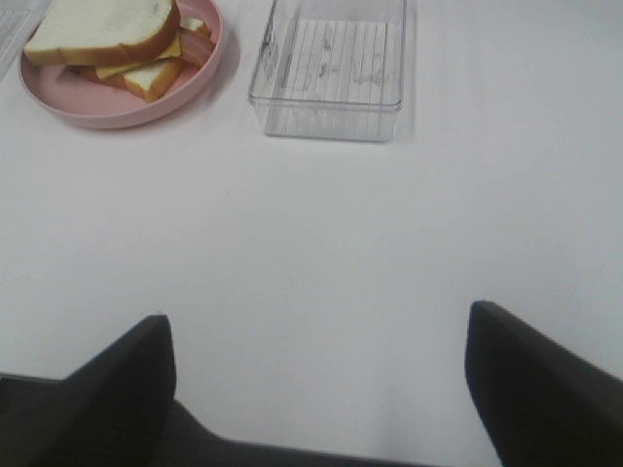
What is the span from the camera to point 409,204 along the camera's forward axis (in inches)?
16.03

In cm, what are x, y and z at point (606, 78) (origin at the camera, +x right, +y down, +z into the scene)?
(28.1, -13.1, 46.9)

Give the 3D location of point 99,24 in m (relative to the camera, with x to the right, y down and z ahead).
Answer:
(-0.202, -0.182, 0.468)

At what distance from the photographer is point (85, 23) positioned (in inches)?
18.50

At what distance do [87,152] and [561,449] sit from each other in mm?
463

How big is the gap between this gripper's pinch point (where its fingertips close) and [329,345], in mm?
235

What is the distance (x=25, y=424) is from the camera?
0.073 meters

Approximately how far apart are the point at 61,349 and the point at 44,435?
0.328m

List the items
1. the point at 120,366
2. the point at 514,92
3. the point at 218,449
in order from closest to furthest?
the point at 120,366
the point at 218,449
the point at 514,92

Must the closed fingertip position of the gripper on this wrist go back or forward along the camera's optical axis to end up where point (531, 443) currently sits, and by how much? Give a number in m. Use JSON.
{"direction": "back", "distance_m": 0.029}

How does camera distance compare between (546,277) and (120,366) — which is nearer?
(120,366)

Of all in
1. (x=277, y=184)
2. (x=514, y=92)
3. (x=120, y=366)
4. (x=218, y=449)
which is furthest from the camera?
(x=514, y=92)

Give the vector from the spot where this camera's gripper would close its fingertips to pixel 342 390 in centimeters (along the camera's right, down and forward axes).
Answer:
(2.0, 8.7, 20.9)

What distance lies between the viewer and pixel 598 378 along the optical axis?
83mm

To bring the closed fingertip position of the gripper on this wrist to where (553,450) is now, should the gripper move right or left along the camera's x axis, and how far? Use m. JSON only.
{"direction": "right", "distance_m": 0.040}

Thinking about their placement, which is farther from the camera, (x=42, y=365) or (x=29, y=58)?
(x=29, y=58)

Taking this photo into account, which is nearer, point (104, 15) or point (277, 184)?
point (277, 184)

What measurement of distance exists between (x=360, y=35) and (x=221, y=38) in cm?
14.8

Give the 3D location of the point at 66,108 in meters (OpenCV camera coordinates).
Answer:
(-0.239, -0.104, 0.478)

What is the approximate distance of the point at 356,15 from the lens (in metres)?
0.533

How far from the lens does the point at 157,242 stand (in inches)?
15.78

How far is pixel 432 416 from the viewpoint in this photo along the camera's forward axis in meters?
0.318

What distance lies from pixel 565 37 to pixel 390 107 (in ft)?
0.770

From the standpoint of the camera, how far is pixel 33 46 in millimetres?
463

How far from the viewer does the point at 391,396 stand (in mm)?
326

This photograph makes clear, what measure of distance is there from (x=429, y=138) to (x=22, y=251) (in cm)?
36.1

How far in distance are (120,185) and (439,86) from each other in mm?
314
